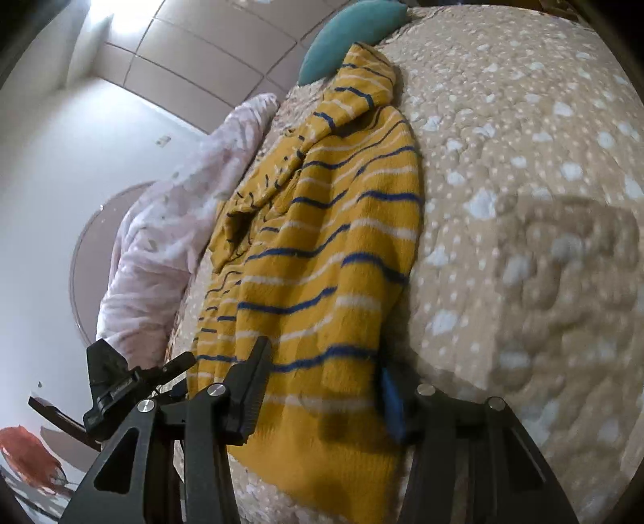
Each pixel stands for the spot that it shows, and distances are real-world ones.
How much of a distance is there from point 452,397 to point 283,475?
0.09 meters

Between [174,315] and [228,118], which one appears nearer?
[174,315]

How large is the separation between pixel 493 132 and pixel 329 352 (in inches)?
6.07

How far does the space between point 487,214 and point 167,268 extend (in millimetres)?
780

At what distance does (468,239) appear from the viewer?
3.88 inches

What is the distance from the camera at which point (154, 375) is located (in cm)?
20.2

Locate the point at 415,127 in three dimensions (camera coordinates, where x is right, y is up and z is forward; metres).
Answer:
(0.077, 0.117, 0.158)

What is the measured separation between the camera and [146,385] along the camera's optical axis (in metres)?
0.19

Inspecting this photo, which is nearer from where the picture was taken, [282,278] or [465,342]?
[465,342]

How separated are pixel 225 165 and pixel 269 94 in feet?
2.77

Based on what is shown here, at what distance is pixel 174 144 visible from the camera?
1731 millimetres

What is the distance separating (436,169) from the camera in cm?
12.8

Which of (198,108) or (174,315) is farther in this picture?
(198,108)

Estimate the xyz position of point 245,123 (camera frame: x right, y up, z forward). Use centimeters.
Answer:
(-29.7, 62.8, 84.6)

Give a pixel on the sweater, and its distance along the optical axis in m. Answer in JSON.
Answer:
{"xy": [322, 250], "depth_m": 0.162}

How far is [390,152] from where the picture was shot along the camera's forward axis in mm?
151

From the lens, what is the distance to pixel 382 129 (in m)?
0.18

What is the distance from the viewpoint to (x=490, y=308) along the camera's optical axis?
8.0 centimetres
